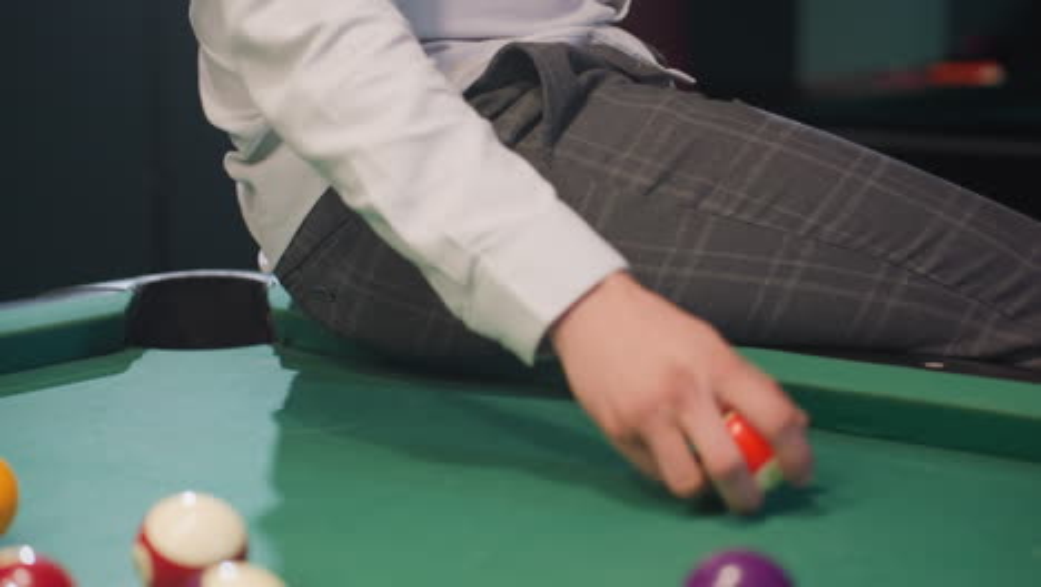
The camera sees the red billiard ball at (755, 452) at a depth of 4.2 feet.
